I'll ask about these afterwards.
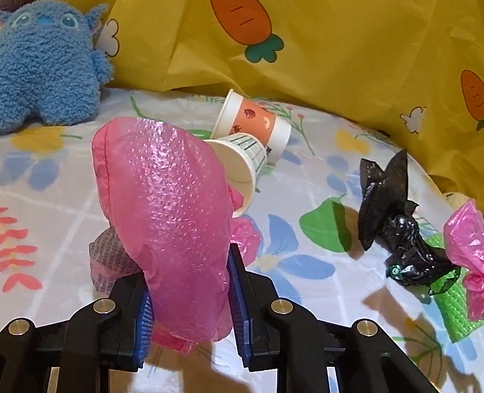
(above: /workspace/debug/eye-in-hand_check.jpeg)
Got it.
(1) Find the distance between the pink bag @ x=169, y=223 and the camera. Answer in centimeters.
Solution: 8.6
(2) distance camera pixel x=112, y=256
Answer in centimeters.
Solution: 11.1
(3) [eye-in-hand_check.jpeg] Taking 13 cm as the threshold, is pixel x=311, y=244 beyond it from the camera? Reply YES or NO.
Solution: YES.
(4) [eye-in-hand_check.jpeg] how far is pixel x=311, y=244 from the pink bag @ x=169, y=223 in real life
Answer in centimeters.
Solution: 19.1
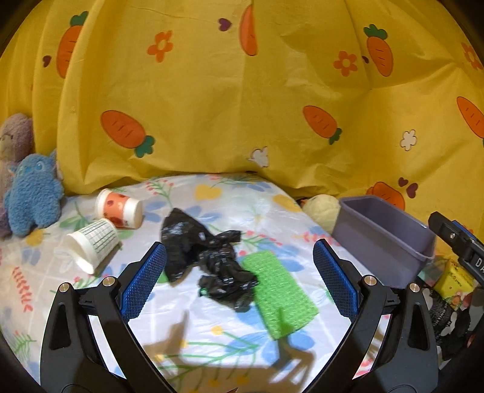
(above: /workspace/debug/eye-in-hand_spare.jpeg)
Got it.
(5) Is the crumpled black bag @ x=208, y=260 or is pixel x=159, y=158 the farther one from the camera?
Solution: pixel x=159, y=158
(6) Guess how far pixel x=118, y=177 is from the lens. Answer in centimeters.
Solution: 39.2
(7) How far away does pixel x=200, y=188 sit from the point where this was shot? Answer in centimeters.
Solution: 42.7
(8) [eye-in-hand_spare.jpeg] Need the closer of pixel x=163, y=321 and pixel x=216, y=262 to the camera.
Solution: pixel x=163, y=321
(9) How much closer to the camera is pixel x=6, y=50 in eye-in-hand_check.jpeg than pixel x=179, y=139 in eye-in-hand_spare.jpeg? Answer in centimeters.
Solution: 19.6
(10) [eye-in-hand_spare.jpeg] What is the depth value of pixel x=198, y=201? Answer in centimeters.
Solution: 39.4
